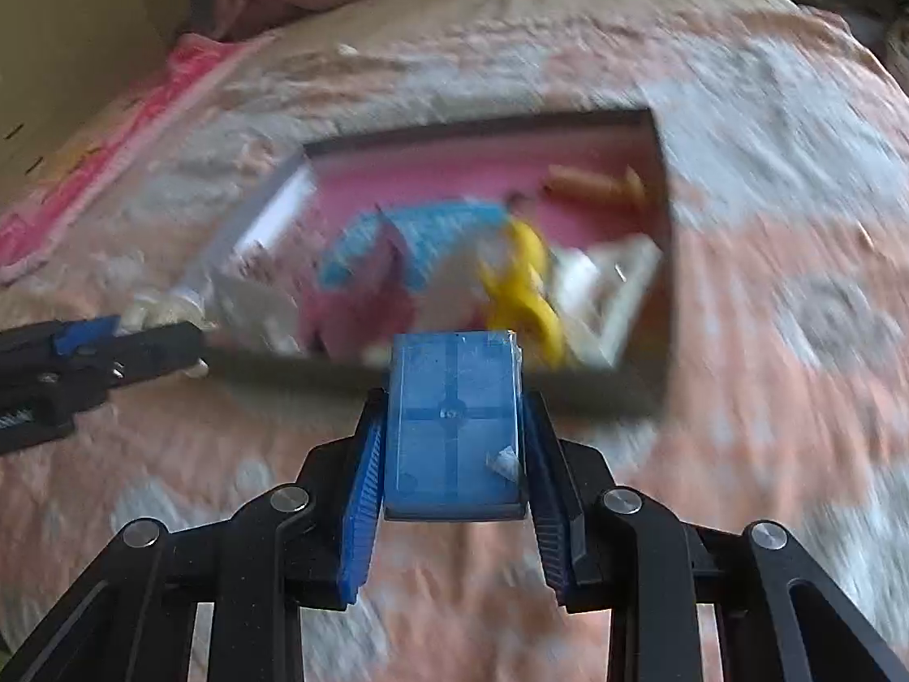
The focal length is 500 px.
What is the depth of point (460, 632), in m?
0.159
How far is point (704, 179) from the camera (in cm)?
30.6
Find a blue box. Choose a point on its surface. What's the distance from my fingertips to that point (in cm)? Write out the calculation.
Where the fingertips would meet: pixel (458, 419), depth ≈ 12.9 cm
Blue box: pixel (453, 423), depth ≈ 10.1 cm
Forward = object depth - fingertip depth = 10.1 - 12.9 = -2.8 cm
Right of the fingertips ≈ -0.1 cm
Down from the fingertips ≈ -0.7 cm
Distance = sqrt(forward^2 + right^2 + down^2) = sqrt((-2.8)^2 + (-0.1)^2 + (-0.7)^2) = 2.9 cm
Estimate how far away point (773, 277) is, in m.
0.234
